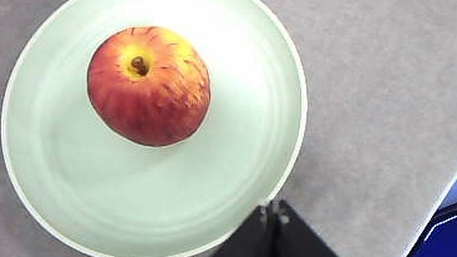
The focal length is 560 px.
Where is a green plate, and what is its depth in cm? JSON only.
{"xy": [123, 201], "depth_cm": 37.2}
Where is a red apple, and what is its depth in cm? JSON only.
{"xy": [148, 89], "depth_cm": 29.9}
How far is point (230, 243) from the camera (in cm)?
10.6
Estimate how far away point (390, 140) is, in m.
0.373
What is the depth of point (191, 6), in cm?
40.0
